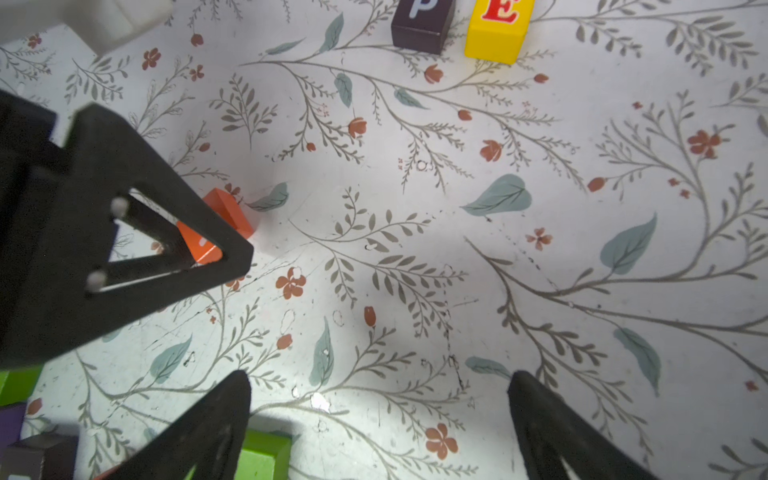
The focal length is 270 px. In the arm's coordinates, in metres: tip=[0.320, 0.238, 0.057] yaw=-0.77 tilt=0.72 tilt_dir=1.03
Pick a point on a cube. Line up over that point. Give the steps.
Cube: pixel (220, 201)
Spot straight below the gripper: (397, 364)
Gap right in the image ≈ -0.096 m
Gap up in the image ≈ 0.079 m
Image right, in the arm's axes = (cos(yaw), sin(yaw)) = (cos(-0.77), sin(-0.77)) = (0.718, -0.696)
Image up, in the arm's axes = (-sin(yaw), cos(yaw)) = (0.696, 0.718)
Move = gap right · image right + gap up · image up = -0.096 · (0.718, -0.696) + 0.079 · (0.696, 0.718) = (-0.014, 0.124) m
Target = tip + move = (0.320, 0.238) + (-0.014, 0.124) = (0.306, 0.362) m
Length of the move = √((-0.014)² + 0.124²) = 0.125 m
Lined up before the move (within 0.02 m)? 0.125 ≥ 0.02, so no
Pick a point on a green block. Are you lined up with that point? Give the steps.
Green block: pixel (265, 454)
Spot straight below the gripper: (397, 364)
Gap right in the image ≈ -0.060 m
Gap up in the image ≈ -0.036 m
Image right, in the arm's axes = (cos(yaw), sin(yaw)) = (cos(-0.77), sin(-0.77)) = (0.718, -0.696)
Image up, in the arm's axes = (-sin(yaw), cos(yaw)) = (0.696, 0.718)
Move = gap right · image right + gap up · image up = -0.060 · (0.718, -0.696) + (-0.036) · (0.696, 0.718) = (-0.068, 0.016) m
Target = tip + move = (0.320, 0.238) + (-0.068, 0.016) = (0.252, 0.254) m
Length of the move = √((-0.068)² + 0.016²) = 0.070 m
Lined up (within 0.02 m)? 0.070 ≥ 0.02, so no
